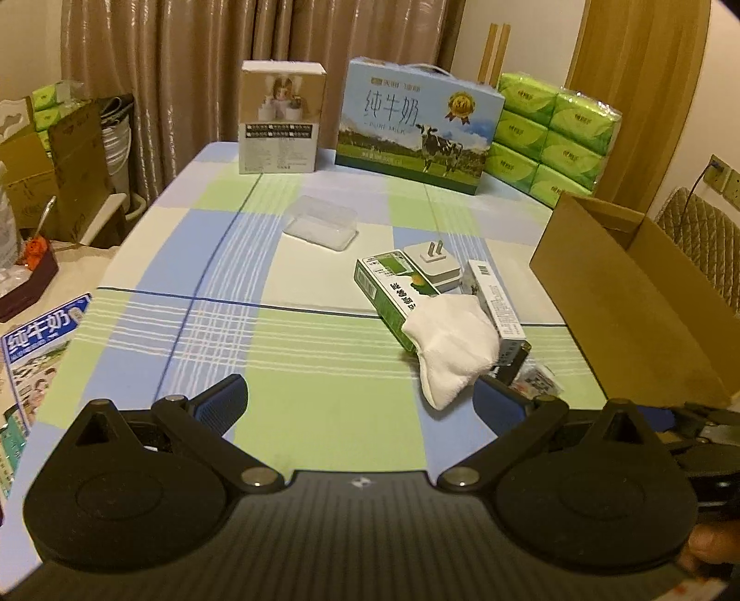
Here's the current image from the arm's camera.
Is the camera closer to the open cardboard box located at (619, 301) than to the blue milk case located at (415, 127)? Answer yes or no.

Yes

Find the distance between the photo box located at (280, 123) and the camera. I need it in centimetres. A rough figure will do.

48 cm

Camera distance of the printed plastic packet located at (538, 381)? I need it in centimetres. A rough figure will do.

28 cm

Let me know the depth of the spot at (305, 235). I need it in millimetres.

421 mm

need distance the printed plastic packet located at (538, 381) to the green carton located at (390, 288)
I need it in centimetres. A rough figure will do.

17 cm

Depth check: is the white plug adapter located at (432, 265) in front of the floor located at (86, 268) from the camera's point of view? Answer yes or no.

Yes

